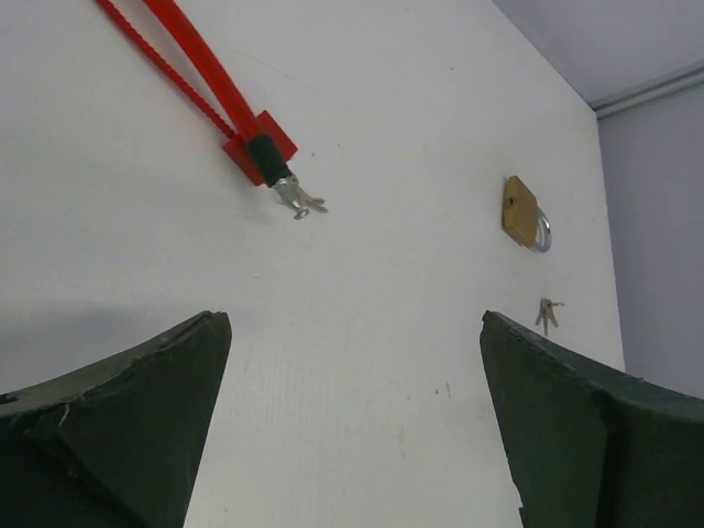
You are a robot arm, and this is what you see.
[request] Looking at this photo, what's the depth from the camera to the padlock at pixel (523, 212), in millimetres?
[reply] 472
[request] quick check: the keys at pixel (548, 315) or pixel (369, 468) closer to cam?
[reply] pixel (369, 468)
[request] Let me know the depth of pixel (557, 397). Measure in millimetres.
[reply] 91
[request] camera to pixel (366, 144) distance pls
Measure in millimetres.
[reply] 336
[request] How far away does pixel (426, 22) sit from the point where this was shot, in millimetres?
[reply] 423
